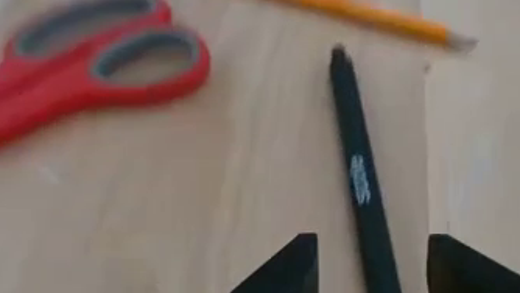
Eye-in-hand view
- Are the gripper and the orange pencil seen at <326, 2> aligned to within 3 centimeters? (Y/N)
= N.
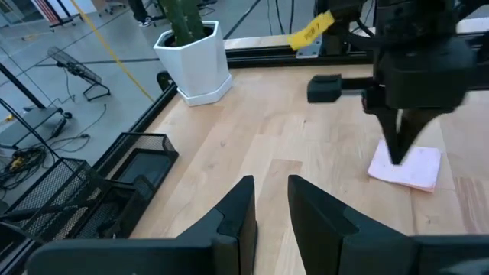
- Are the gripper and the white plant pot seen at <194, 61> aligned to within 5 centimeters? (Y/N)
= N.
